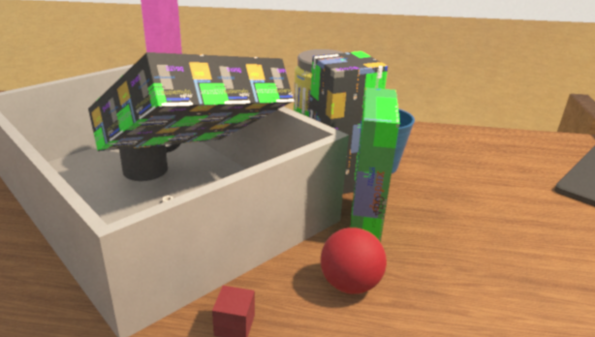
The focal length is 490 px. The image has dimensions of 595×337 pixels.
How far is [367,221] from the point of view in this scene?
0.56m

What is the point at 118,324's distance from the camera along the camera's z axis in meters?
0.43

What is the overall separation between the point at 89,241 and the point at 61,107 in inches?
14.77

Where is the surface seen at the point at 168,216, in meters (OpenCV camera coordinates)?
(-0.114, 0.042, 0.422)

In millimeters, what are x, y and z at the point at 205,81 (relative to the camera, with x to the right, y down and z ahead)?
(-97, -92, 513)

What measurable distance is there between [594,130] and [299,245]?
5.235 feet

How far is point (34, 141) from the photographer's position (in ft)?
2.27

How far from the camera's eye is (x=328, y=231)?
0.60m

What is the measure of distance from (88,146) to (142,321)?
0.40 m

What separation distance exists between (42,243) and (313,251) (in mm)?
320

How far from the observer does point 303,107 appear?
72.3 cm

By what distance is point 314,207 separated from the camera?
1.879ft

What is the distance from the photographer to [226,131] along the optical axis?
2.178 feet

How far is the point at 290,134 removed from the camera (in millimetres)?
622

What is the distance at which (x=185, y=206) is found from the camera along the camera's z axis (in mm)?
432

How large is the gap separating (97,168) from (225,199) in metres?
0.34

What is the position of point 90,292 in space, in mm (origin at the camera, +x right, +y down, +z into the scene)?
(-206, 124, 470)
